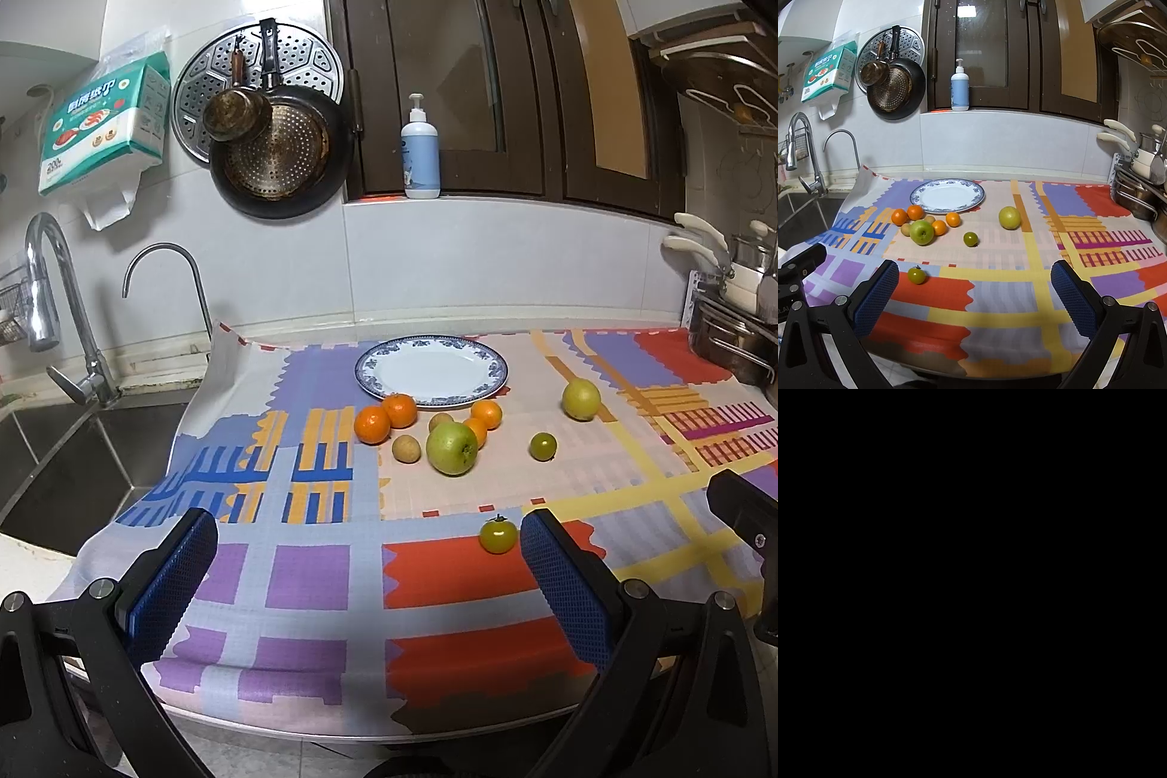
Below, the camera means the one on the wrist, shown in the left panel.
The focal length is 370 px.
Input: Give me the range from the camera to the point at (230, 287).
Output: 579 millimeters
Input: Compute the norm of the vector from the small green tomato at (541, 446) to the yellowish tomato at (497, 535).
Output: 127 millimeters
Input: How far is the green apple at (451, 447) from where the picture was taken?
Output: 325 millimeters
Input: What's the distance from my viewpoint to the yellow-green fruit at (580, 399)?
Output: 392 millimeters
Input: Give me the depth of the yellowish tomato at (497, 535).
Output: 253 millimeters
